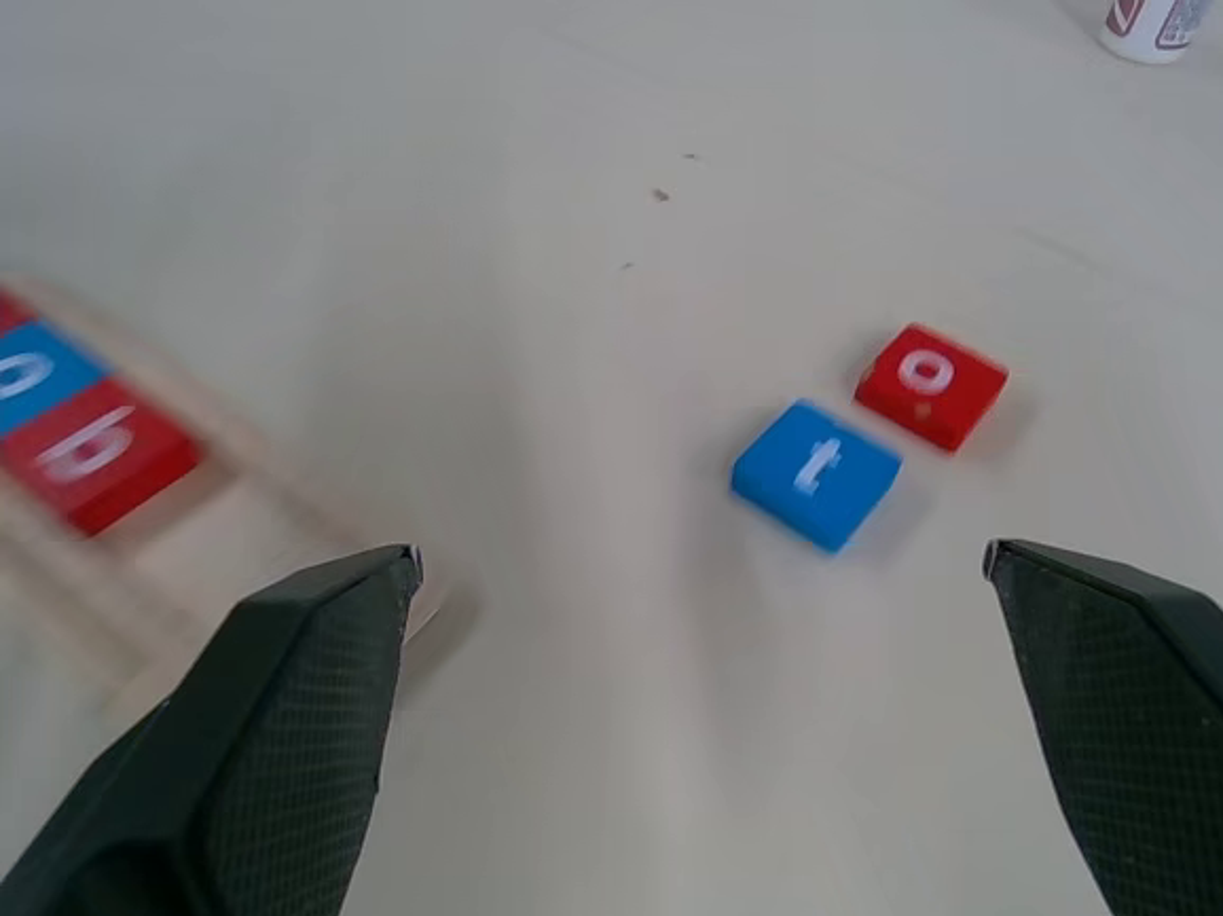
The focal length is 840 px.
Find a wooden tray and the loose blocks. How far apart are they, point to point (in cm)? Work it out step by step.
Wooden tray: at (214, 529), depth: about 20.7 cm
Loose blocks: at (815, 474), depth: about 21.5 cm
Difference in the image plane: about 15.2 cm
Depth difference = 21.5 - 20.7 = 0.8 cm
Straight-line distance = sqrt(difference in the image plane^2 + depth difference^2) = sqrt(15.2^2 + 0.8^2) = 15.2 cm
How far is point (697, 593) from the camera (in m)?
0.207
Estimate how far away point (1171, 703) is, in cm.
6.9
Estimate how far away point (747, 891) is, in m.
0.161
